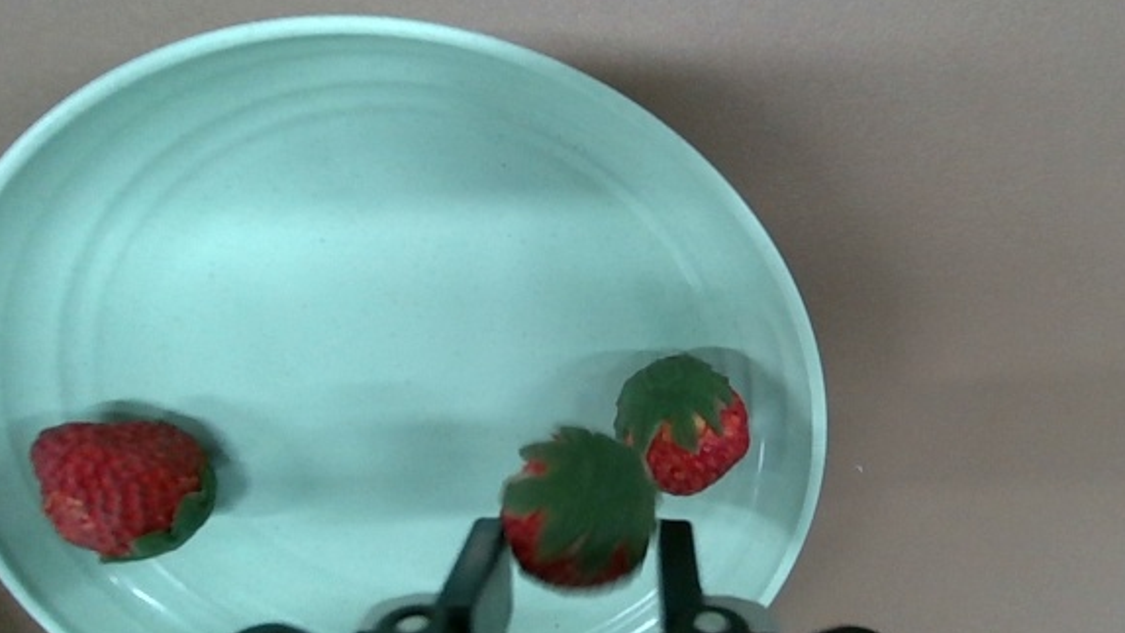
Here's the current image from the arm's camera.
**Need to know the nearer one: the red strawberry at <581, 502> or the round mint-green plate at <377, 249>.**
red strawberry

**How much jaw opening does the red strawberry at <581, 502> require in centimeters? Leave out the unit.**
3.0

